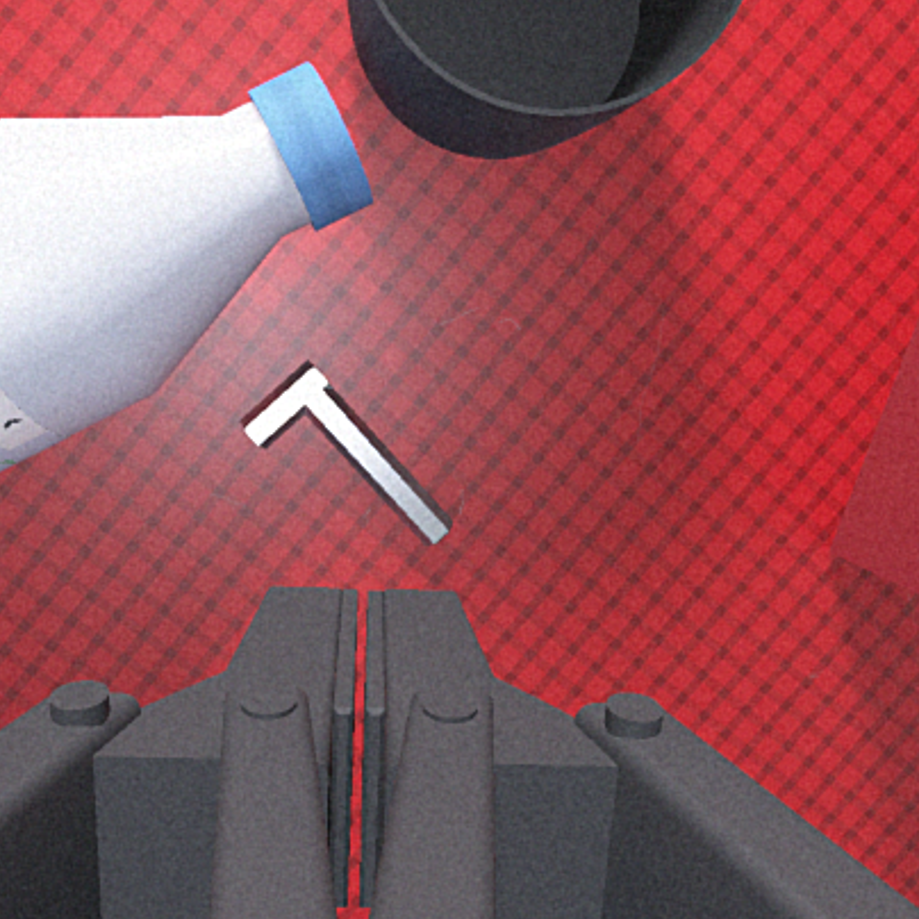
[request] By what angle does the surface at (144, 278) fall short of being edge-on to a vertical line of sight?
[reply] 55 degrees.
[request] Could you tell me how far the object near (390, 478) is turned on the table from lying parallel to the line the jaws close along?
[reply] 47 degrees.
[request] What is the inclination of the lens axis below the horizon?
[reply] 78 degrees.
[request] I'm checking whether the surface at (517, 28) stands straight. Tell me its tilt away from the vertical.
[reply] 90 degrees.
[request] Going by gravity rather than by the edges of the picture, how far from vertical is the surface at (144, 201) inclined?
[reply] 66 degrees.
